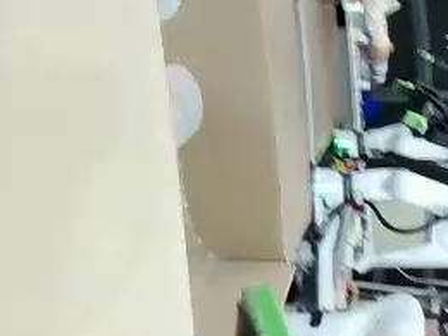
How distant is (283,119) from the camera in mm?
591

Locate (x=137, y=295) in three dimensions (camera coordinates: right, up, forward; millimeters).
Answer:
(-36, -55, 263)

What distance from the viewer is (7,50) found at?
0.20 m

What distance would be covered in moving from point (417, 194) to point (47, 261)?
2249 mm

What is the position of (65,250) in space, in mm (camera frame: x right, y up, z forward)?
(-58, -31, 224)

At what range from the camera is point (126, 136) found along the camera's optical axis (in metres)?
0.25

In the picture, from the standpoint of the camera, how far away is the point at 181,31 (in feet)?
1.71

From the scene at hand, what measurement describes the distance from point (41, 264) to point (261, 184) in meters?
0.34

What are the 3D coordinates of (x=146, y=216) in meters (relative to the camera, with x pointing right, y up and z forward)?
(-0.033, -0.021, 0.268)

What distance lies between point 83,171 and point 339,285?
9.119ft

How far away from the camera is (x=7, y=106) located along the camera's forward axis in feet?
0.65

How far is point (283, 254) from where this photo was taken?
0.55m

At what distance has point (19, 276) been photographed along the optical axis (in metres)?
0.20

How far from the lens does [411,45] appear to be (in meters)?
4.76

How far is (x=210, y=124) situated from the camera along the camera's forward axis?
0.54m

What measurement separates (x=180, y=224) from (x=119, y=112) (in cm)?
6.7

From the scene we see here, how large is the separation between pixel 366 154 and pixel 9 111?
3.00m
